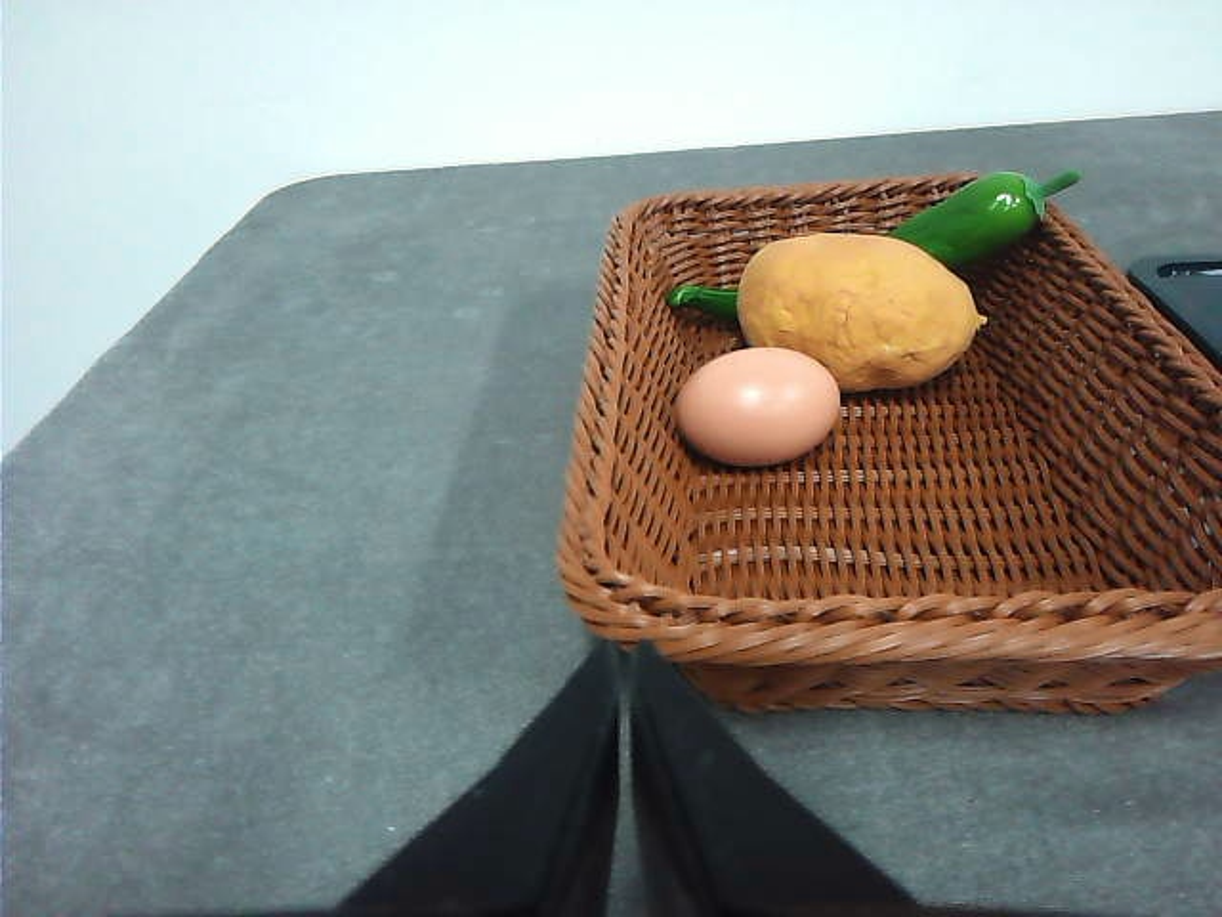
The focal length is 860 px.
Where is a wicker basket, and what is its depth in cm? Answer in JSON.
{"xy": [898, 640], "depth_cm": 19.1}
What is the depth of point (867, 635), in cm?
19.1
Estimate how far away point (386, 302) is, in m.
0.500
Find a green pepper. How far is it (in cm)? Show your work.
Location: (984, 213)
Endpoints: (972, 182), (1008, 244)
Span in the image = √((1008 − 972)² + (244 − 182)²) = 72 px
Actual span ≈ 3.1 cm
Distance from the camera = focal length × actual span ÷ span in the image = 860 × 3.1 ÷ 72 = 37.0 cm
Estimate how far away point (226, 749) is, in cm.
25.2
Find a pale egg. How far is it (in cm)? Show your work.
Location: (757, 405)
Endpoints: (674, 407), (839, 407)
Span in the image = 839 − 674 = 165 px
Actual span ≈ 5.9 cm
Distance from the camera = focal length × actual span ÷ span in the image = 860 × 5.9 ÷ 165 = 30.8 cm
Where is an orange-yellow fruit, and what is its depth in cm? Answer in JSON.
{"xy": [858, 312], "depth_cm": 32.6}
